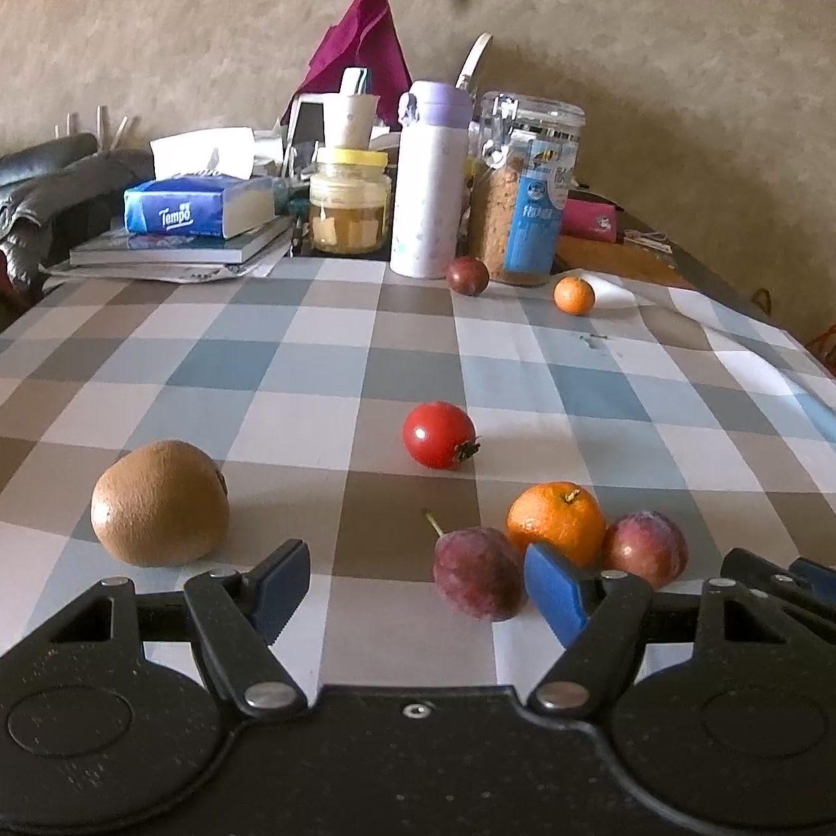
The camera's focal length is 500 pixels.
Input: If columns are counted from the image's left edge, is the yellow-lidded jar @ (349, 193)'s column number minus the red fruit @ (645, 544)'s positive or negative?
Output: Negative
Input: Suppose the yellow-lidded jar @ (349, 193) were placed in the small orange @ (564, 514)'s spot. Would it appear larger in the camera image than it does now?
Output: Yes
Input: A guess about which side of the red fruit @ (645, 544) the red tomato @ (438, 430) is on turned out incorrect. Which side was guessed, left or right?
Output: Right
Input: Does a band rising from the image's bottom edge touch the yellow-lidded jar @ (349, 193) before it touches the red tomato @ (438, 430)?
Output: No
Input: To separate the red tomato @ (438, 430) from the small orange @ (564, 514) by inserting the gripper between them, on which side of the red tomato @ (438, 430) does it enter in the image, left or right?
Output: Right
